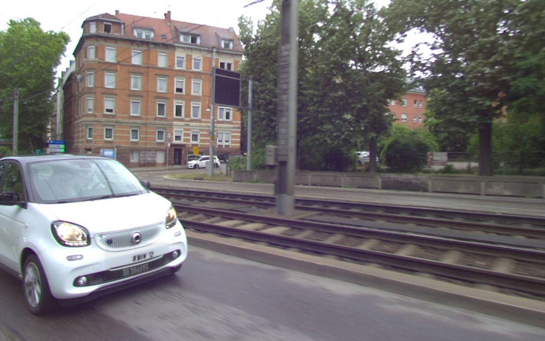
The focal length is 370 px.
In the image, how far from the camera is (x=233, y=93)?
82.6 feet

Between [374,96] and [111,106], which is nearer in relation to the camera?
[374,96]

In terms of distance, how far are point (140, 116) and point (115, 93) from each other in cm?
432

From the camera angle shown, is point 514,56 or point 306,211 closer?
point 306,211

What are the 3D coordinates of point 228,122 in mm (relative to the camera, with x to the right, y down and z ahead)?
(-6480, -6884, 53957)

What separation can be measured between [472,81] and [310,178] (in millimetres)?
9395

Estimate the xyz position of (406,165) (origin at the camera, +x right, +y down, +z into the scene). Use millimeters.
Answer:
(8899, -350, 25375)

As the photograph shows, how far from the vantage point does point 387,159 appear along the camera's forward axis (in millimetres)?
27394

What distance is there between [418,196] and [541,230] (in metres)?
10.3

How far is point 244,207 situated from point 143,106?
42845 mm

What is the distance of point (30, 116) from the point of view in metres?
52.3

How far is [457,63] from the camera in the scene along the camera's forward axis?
56.5 feet

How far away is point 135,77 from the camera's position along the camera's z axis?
48.2 metres

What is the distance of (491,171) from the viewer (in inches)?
752

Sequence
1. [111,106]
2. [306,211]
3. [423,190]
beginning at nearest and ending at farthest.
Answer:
[306,211] < [423,190] < [111,106]

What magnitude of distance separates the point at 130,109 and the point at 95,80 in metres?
5.58

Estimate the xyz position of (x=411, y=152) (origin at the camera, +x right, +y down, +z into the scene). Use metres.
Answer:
(9.29, -1.17, 25.50)

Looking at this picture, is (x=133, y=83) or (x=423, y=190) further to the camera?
(x=133, y=83)

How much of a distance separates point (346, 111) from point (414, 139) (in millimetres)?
6111

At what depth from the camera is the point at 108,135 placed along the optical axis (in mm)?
47709

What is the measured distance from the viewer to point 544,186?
604 inches

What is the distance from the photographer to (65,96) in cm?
6806

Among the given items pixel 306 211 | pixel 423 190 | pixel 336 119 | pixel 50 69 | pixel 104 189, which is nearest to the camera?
pixel 104 189
